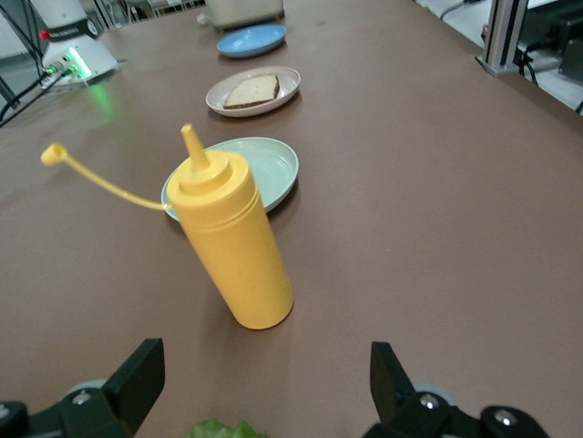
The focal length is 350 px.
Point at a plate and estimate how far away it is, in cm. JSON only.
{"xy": [288, 78], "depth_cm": 74.7}
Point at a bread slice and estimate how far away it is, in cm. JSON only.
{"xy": [256, 90], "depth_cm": 71.9}
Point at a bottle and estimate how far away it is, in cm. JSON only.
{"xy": [213, 192], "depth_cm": 23.1}
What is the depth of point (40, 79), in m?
1.016
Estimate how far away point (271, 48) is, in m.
0.945
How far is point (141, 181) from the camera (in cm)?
57.9
